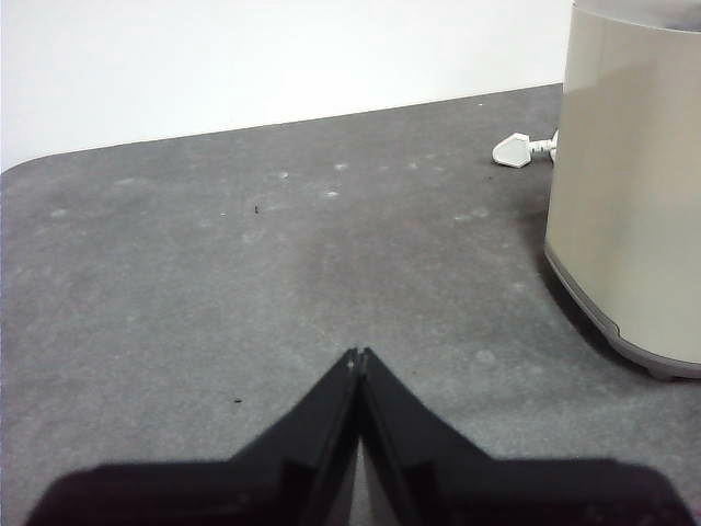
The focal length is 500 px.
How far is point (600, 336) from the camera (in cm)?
29.6
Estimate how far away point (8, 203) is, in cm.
55.4
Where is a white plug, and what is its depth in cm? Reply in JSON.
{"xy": [515, 148], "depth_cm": 50.4}
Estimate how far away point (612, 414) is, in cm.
25.1
